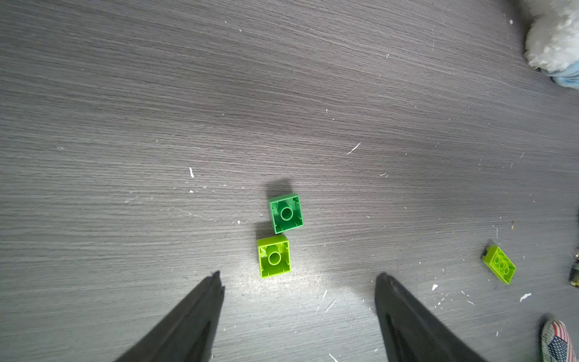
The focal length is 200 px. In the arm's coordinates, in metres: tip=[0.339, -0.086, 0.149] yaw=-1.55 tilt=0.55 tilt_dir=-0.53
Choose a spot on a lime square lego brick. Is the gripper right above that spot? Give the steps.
Lime square lego brick: at (272, 246)
Spot straight below the gripper: (257, 222)
Offset right in the image ≈ 0.014 m
Offset up in the image ≈ -0.022 m
Image right, in the arm's axes = (cos(yaw), sin(yaw)) = (cos(-1.55), sin(-1.55)) = (0.021, -1.000)
Image up, in the arm's axes = (-sin(yaw), cos(yaw)) = (1.000, 0.021)
Move = offset right × image right + offset up × image up = 0.014 × (0.021, -1.000) + (-0.022) × (1.000, 0.021) = (-0.022, -0.014) m
New position = tip + move = (0.339, -0.086) + (-0.022, -0.014) = (0.317, -0.100) m
Distance to move = √((-0.022)² + (-0.014)²) = 0.026 m
Lined up (within 0.02 m)? 0.026 ≥ 0.02, so no
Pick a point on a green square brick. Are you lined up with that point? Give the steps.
Green square brick: at (284, 205)
Spot straight below the gripper: (257, 222)
Offset right in the image ≈ 0.025 m
Offset up in the image ≈ 0.019 m
Image right, in the arm's axes = (cos(yaw), sin(yaw)) = (cos(-1.55), sin(-1.55)) = (0.021, -1.000)
Image up, in the arm's axes = (-sin(yaw), cos(yaw)) = (1.000, 0.021)
Move = offset right × image right + offset up × image up = 0.025 × (0.021, -1.000) + 0.019 × (1.000, 0.021) = (0.020, -0.025) m
New position = tip + move = (0.339, -0.086) + (0.020, -0.025) = (0.359, -0.111) m
Distance to move = √(0.020² + (-0.025)²) = 0.032 m
Lined up (within 0.02 m)? 0.032 ≥ 0.02, so no
